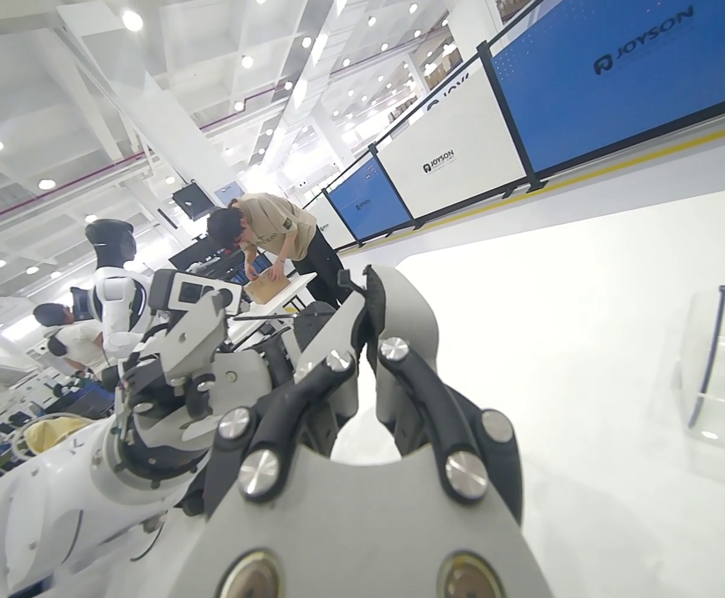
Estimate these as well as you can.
Calculate the distance from the spot at pixel (664, 33) to the spot at pixel (177, 555).
A) 3.68 m
B) 2.13 m
C) 6.36 m
Answer: A
Compute the depth of the spot at pixel (177, 555) in camera coordinates.
A) 1.44 m
B) 0.73 m
C) 5.65 m
D) 2.85 m
Answer: A
distance from camera to the spot at pixel (406, 130)?
A) 1.39 m
B) 2.46 m
Answer: B
Which is the closer of the two, the spot at pixel (664, 33) or the spot at pixel (281, 21)?
A) the spot at pixel (664, 33)
B) the spot at pixel (281, 21)
Answer: A
Camera distance of the spot at pixel (242, 58)?
A) 4.44 m
B) 1.41 m
C) 2.50 m
Answer: A
With the spot at pixel (374, 423) as zero, what's the depth of the spot at pixel (474, 309)?
A) 0.06 m
B) 0.04 m
Answer: A
The spot at pixel (474, 309) from the spot at pixel (406, 130), distance?
A) 1.85 m
B) 2.63 m
C) 0.92 m
D) 1.30 m
Answer: B
